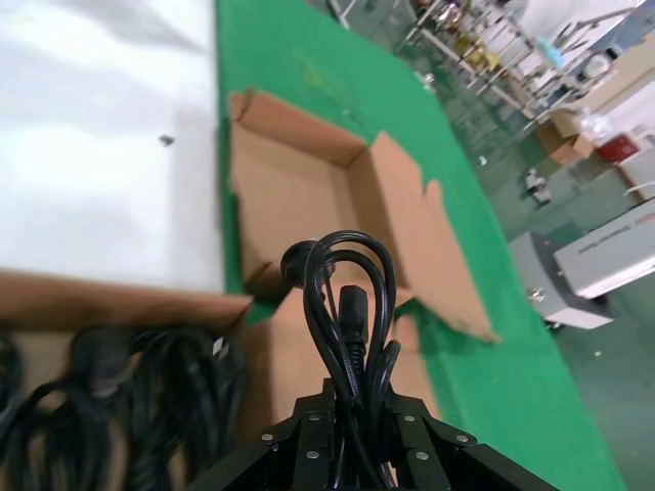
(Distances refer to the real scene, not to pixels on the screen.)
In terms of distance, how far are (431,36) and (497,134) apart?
137.1 centimetres

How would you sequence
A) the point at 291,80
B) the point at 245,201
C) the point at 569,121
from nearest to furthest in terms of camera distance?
the point at 245,201, the point at 291,80, the point at 569,121

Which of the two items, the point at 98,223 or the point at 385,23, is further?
the point at 385,23

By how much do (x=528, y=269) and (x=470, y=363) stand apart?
199.2 cm

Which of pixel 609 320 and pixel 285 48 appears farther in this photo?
pixel 609 320

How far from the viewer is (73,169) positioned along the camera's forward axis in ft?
1.142

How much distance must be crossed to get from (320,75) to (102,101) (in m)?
0.411

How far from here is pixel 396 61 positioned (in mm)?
996

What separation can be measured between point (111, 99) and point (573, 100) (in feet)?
20.427

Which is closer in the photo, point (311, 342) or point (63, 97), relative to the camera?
point (311, 342)

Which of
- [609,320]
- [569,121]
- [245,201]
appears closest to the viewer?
[245,201]

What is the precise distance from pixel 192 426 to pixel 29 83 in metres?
0.347

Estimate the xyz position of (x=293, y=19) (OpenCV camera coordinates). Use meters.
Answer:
(-0.071, -0.445, 0.777)

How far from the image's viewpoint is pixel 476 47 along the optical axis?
4389 millimetres

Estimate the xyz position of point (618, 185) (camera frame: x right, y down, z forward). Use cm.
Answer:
(451.2, -97.4, 619.3)

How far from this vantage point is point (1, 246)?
28.4 centimetres

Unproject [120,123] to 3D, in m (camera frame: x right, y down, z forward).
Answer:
(-0.214, -0.127, 0.405)

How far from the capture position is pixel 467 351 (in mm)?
533

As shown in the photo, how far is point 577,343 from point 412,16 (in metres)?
4.098

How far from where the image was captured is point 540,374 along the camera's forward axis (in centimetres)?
60.8

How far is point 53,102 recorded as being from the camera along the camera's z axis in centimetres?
37.2

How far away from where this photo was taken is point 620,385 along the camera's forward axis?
9.050ft

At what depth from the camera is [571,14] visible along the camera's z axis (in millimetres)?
5157
